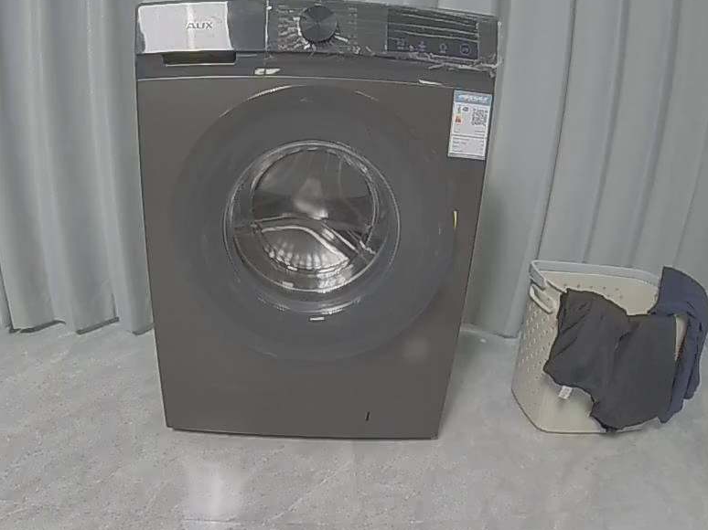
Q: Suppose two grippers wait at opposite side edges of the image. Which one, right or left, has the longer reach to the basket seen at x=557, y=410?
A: left
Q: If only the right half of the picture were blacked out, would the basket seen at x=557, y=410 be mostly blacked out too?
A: yes
